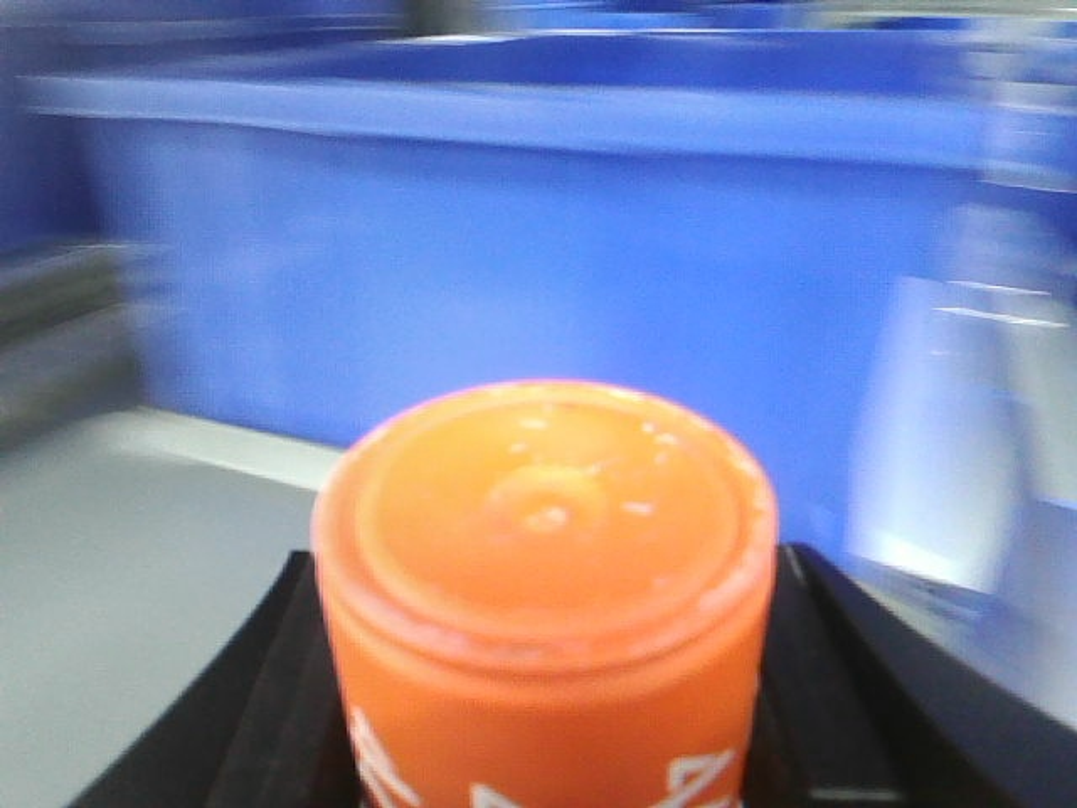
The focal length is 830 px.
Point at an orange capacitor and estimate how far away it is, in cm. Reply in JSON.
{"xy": [546, 504], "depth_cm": 8.0}
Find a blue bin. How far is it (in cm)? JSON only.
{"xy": [504, 236], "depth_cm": 29.4}
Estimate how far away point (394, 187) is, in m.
0.302
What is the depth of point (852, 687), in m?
0.095
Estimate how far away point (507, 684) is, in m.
0.066
